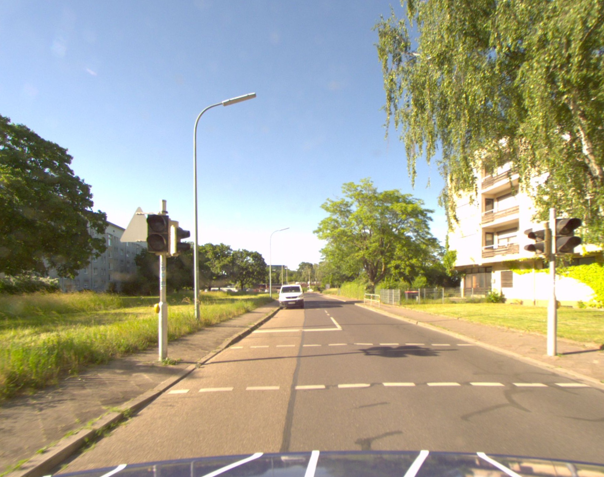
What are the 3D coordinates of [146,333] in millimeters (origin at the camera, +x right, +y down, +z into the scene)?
(-4332, 2675, 8909)

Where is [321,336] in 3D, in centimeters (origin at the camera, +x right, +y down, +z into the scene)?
(70, 337, 1065)

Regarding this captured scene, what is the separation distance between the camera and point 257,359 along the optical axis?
7.30m

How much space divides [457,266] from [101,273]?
6993cm

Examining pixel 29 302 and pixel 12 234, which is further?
pixel 12 234

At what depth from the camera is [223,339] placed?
10.1 meters

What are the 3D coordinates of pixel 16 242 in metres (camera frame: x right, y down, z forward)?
(-20.00, 0.46, 23.90)

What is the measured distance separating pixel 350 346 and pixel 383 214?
93.0 feet

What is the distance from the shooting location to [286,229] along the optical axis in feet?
132

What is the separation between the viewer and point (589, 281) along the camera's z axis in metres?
18.0

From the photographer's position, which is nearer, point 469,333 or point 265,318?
point 469,333

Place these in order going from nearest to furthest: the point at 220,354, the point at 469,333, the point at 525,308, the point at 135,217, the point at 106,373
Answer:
the point at 106,373 < the point at 135,217 < the point at 220,354 < the point at 469,333 < the point at 525,308

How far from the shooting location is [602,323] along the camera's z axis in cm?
1135

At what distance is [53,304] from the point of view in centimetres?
1622

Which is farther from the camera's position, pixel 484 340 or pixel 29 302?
pixel 29 302

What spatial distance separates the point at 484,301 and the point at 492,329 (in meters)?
15.3

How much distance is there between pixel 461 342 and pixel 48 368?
1008 cm

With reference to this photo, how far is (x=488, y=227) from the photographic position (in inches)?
1001

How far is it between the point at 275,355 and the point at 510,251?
21.9m

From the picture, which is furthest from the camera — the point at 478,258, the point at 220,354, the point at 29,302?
the point at 478,258

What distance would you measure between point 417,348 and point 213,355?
5506 millimetres

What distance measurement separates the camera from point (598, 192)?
8.63 meters

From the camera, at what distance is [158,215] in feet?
22.2
